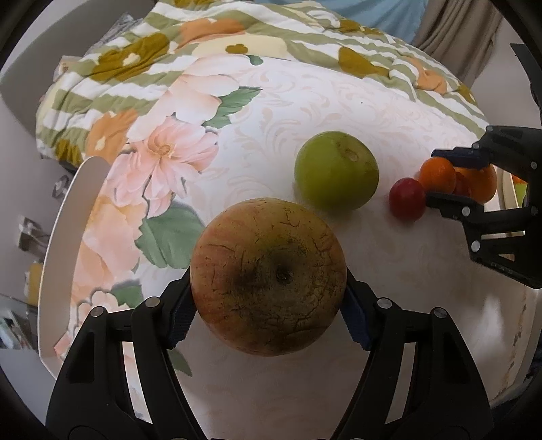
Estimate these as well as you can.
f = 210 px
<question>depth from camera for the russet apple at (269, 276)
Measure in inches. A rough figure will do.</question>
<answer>3 inches</answer>
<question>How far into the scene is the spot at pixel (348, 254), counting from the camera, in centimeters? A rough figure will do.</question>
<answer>13 centimeters</answer>
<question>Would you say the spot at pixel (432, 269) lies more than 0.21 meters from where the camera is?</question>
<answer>no</answer>
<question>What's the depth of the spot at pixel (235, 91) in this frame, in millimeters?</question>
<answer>187 millimeters</answer>
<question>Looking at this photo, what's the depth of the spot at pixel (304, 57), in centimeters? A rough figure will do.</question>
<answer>49 centimeters</answer>
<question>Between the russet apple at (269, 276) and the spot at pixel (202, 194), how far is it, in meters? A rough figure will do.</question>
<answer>0.10 meters</answer>
